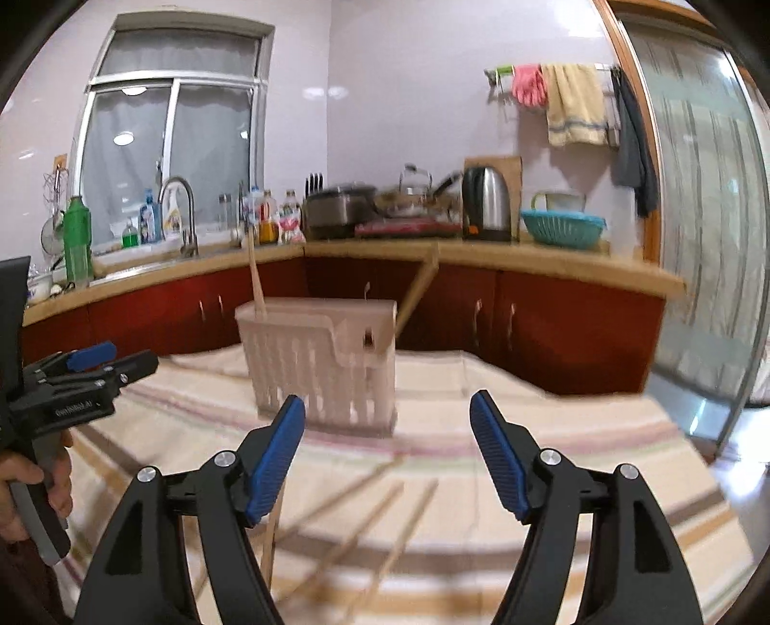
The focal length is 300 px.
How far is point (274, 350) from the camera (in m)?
0.315
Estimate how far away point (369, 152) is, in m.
1.440
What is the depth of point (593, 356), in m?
0.504
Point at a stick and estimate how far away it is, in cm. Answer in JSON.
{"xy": [335, 554], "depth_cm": 18.4}
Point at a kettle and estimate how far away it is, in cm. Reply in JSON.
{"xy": [485, 189], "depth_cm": 71.6}
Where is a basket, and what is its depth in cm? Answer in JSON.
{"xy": [311, 350], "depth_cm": 29.9}
